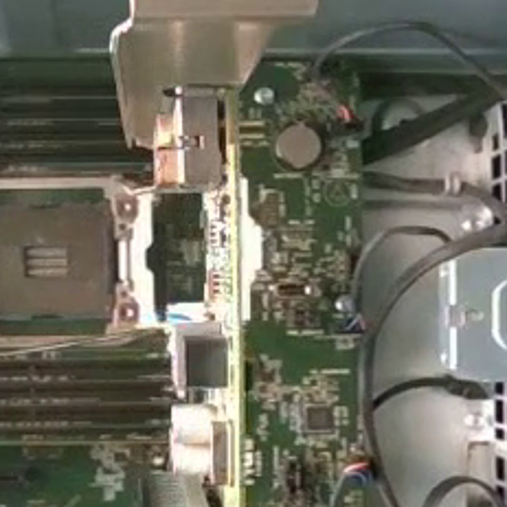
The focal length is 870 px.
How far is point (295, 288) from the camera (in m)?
0.382
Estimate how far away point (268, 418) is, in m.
0.392
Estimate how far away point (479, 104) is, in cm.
40.1
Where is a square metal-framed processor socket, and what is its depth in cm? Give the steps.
Position in the image: (51, 268)
Edges: (41, 178), (41, 343)
Size in the image = 343 − 178 = 165 px
Physical size ≈ 7.4 cm
Depth = focal length × physical size / size in the image = 870 × 7.4 / 165 = 39.0 cm
